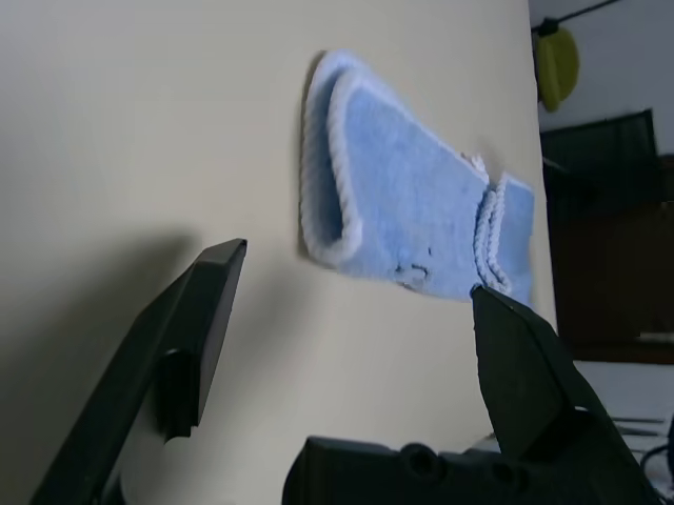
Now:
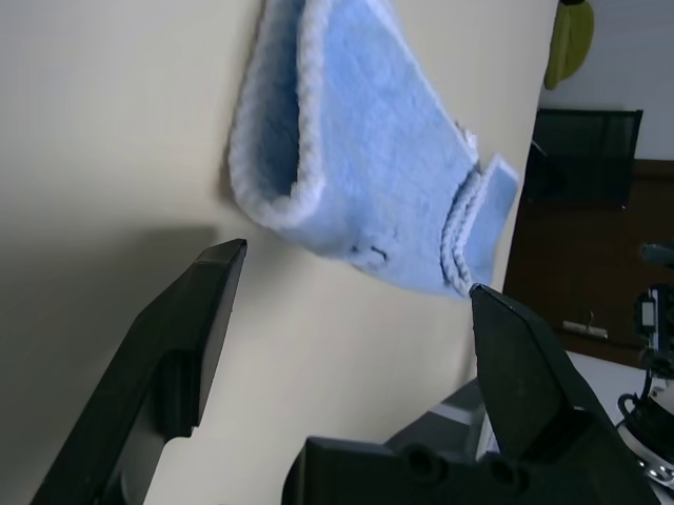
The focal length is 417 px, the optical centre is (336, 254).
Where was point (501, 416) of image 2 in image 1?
on the gripper
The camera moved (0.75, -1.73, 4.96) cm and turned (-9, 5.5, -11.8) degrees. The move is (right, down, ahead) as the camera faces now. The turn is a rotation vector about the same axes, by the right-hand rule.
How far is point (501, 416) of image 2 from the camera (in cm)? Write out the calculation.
Same point in image 1: it moves with the camera, so can't triangulate
Estimated depth ≈ 10.3 cm
